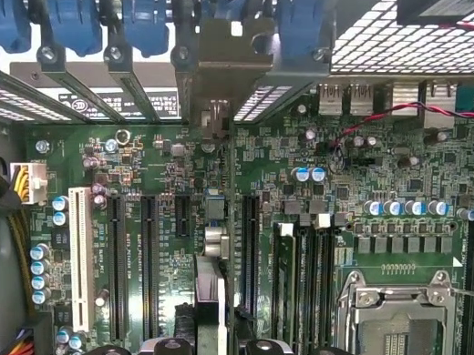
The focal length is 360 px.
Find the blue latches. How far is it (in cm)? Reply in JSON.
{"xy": [142, 19], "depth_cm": 9.4}
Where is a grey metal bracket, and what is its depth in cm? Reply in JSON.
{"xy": [219, 65], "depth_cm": 10.6}
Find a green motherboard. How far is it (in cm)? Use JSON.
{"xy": [342, 165], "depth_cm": 21.9}
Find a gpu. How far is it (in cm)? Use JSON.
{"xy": [211, 301], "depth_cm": 13.1}
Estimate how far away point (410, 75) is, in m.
0.179
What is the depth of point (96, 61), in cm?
11.0
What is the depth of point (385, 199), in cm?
22.2
